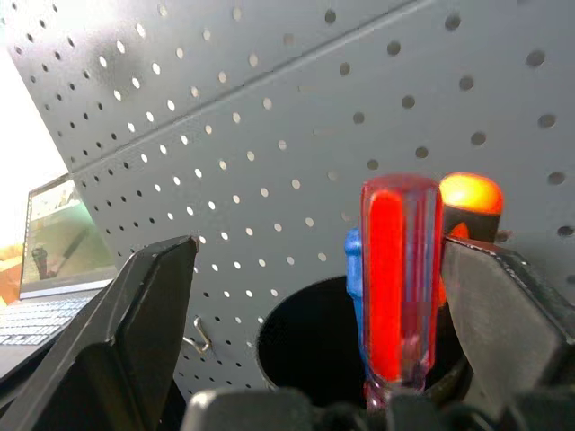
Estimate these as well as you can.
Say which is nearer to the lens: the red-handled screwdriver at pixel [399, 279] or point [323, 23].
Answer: The red-handled screwdriver at pixel [399, 279].
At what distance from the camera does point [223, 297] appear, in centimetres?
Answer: 29.8 centimetres.
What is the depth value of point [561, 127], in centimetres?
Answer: 15.2 centimetres.
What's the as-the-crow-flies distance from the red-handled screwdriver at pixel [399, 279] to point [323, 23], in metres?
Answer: 0.145 metres.
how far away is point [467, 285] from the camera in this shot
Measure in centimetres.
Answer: 8.8 centimetres.
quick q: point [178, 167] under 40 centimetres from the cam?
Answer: Yes.
